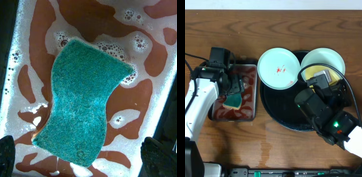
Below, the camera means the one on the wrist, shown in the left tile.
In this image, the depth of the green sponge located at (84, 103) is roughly 6.2 inches.
